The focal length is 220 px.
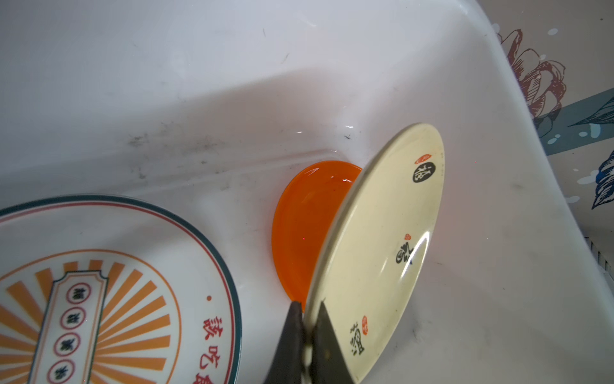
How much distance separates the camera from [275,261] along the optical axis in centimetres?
18.7

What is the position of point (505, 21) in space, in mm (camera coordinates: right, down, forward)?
(369, -296, 398)

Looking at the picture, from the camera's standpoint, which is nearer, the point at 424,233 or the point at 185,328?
the point at 185,328

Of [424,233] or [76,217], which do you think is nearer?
[76,217]

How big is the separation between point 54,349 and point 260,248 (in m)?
0.132

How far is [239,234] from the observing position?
194mm

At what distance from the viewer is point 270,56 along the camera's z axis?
0.141m

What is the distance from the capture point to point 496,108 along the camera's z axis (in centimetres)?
16.6

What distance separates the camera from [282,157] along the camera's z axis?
0.746ft

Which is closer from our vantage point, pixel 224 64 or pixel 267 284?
pixel 224 64

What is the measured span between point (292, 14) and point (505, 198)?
0.649ft

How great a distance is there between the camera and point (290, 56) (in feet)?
0.483

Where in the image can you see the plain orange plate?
(299, 226)

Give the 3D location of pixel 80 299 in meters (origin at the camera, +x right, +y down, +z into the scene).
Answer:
(-0.140, 0.062, 0.134)

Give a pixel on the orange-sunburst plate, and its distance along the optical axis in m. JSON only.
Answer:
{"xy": [99, 292], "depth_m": 0.138}

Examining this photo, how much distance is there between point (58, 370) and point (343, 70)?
0.263 meters

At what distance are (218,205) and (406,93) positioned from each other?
0.204 meters

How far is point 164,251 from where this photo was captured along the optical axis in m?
0.153

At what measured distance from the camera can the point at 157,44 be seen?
0.356ft
